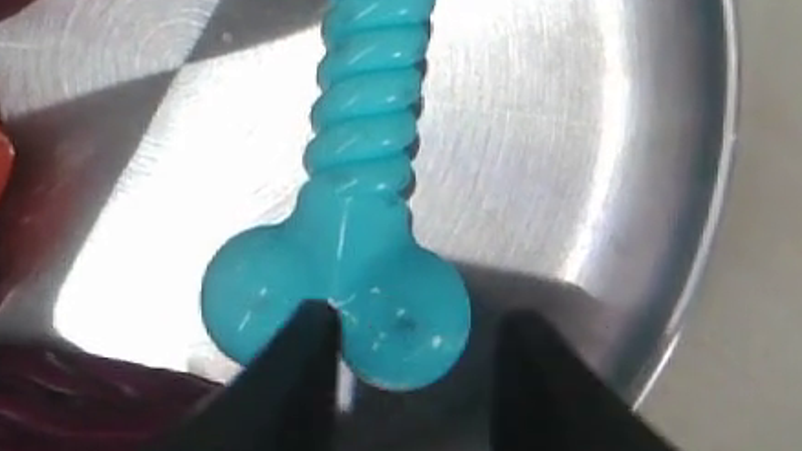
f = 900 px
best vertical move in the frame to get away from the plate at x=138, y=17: down
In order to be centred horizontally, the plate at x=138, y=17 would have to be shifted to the right.
